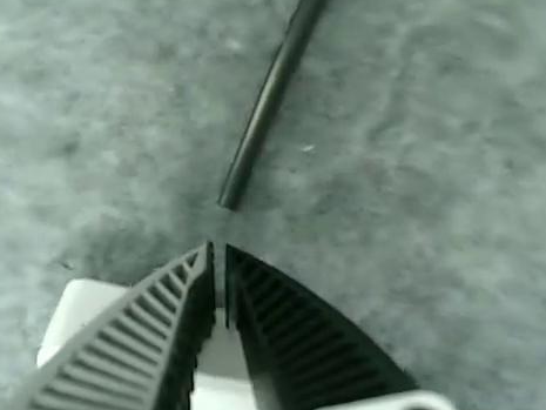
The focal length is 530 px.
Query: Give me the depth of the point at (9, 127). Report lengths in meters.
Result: 0.120 meters
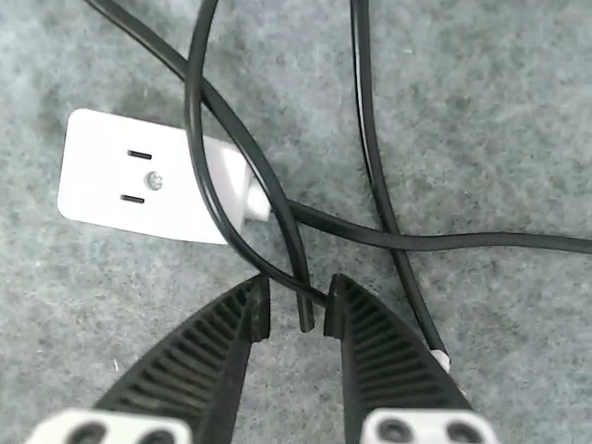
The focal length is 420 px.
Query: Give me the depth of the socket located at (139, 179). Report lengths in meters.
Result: 0.112 meters
